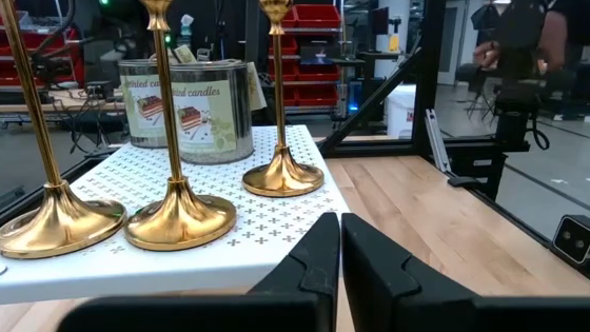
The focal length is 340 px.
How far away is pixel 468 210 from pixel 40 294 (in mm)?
533

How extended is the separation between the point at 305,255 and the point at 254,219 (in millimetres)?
155

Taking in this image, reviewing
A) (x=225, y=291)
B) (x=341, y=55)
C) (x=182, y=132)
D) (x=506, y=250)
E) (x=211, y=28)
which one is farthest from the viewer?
(x=211, y=28)

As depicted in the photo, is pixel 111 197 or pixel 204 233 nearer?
pixel 204 233

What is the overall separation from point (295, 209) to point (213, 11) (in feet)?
14.979

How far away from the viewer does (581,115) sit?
4.392 metres

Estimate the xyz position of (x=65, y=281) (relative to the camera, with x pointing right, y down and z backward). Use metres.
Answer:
(-0.113, 0.057, -0.170)

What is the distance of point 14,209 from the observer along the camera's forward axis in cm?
51.3

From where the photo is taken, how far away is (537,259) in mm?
399

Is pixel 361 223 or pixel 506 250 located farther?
pixel 506 250

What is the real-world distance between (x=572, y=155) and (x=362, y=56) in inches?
91.34

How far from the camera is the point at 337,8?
3934mm

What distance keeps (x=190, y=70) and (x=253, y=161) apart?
0.329 ft

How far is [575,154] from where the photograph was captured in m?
3.291

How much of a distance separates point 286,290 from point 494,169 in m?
0.887

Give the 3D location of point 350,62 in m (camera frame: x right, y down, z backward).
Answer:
(0.572, -1.062, -3.509)

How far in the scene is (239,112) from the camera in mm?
335

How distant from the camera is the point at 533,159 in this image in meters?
3.172

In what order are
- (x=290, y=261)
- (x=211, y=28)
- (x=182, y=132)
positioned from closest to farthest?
(x=290, y=261), (x=182, y=132), (x=211, y=28)

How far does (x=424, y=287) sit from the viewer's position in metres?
0.059

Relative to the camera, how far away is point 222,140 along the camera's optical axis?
330mm

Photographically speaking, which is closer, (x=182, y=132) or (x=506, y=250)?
(x=182, y=132)

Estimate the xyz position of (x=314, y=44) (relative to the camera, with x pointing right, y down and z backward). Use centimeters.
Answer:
(20.7, -126.6, -358.1)
